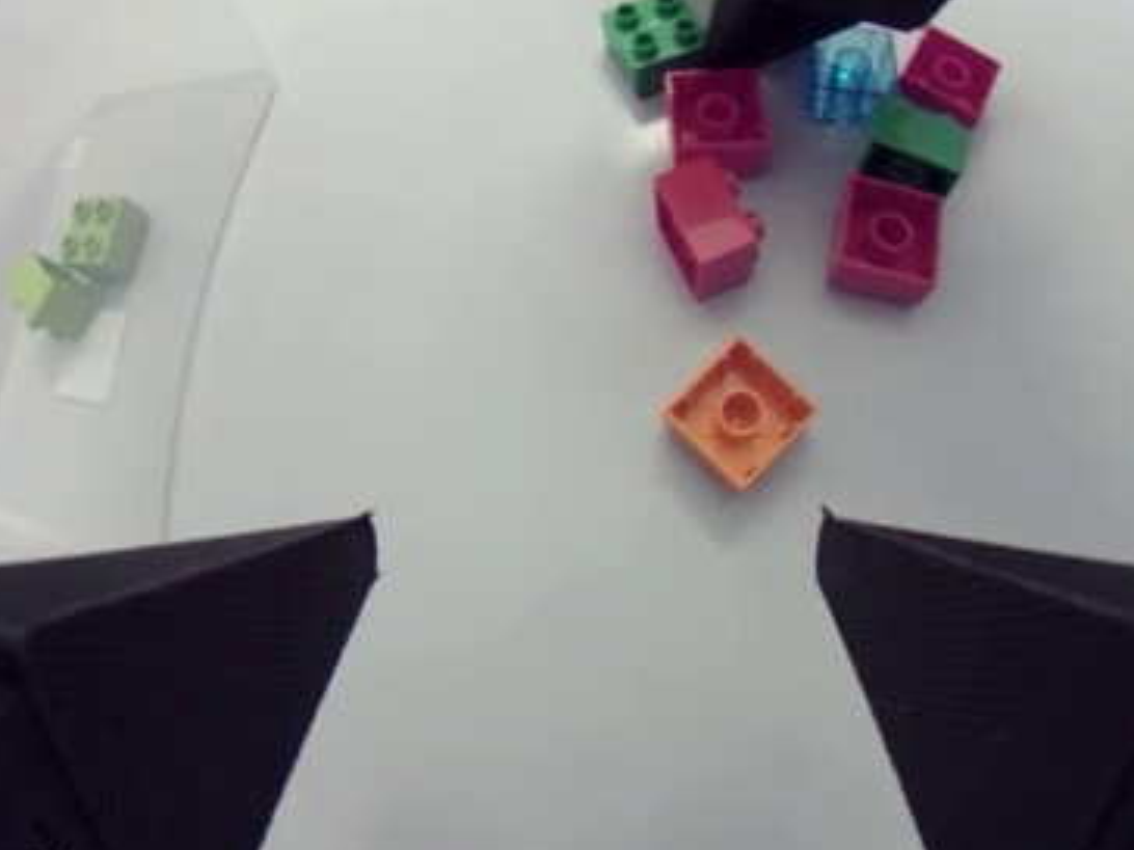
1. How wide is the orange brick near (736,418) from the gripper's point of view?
roughly 3.3 centimeters
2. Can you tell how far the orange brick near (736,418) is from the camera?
Around 19.9 centimeters.
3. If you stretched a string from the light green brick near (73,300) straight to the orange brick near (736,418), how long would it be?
Best guess: 25.9 centimeters.
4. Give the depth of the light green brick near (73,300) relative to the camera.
23.2 centimeters from the camera.
